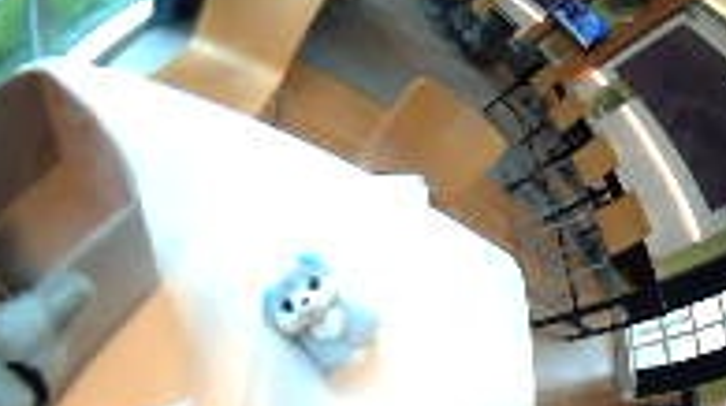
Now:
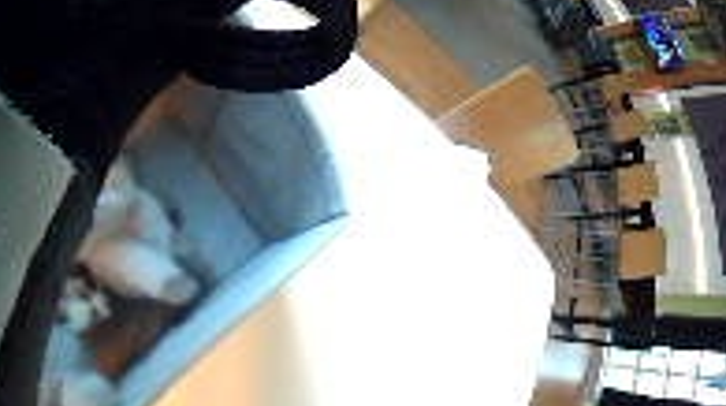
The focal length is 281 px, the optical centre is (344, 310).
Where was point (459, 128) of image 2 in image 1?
[380, 159]
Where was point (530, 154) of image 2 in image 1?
[453, 156]
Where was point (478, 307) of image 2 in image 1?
[419, 307]
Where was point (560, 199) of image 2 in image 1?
[529, 205]
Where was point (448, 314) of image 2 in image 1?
[380, 320]
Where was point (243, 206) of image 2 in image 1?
hidden
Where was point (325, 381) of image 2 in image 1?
out of view
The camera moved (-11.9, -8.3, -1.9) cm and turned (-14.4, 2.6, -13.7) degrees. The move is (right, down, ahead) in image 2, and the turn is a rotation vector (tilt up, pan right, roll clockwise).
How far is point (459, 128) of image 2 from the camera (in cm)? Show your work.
Match in image 1: (380, 159)
Lens distortion: too large to triangulate
Estimated depth ~ 70.3 cm
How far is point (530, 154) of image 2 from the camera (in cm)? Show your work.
Match in image 1: (453, 156)
Lens distortion: too large to triangulate
Estimated depth ~ 68.4 cm
